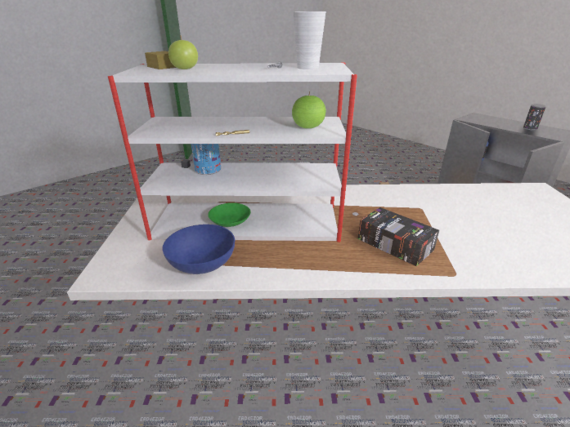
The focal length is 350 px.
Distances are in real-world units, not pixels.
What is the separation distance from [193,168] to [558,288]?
956 mm

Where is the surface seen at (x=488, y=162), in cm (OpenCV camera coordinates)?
(123.3, -30.7, 217.8)

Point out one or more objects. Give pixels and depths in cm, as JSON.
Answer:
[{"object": "cup", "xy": [308, 37], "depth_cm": 78.6}, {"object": "can", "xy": [206, 158], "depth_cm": 95.3}, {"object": "bowl", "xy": [229, 214], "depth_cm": 105.4}]

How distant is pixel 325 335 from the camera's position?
1664mm

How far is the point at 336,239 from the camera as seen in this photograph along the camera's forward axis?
0.959 m

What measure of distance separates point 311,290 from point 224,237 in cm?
26.8

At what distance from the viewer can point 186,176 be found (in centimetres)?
97.0

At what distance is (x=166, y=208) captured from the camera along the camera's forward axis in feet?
3.590

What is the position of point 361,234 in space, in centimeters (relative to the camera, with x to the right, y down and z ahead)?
(20.4, 5.7, 95.5)

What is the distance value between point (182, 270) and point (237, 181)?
28.1cm

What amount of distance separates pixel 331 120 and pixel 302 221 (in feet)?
0.956

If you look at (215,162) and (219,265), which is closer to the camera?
(219,265)

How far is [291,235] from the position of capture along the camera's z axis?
0.962 metres

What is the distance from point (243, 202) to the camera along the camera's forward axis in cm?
115.4

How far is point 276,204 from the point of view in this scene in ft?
3.663

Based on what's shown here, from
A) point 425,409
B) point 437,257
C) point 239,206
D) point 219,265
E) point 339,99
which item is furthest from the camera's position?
point 425,409

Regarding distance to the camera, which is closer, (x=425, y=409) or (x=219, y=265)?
(x=219, y=265)

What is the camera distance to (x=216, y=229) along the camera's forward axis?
918mm
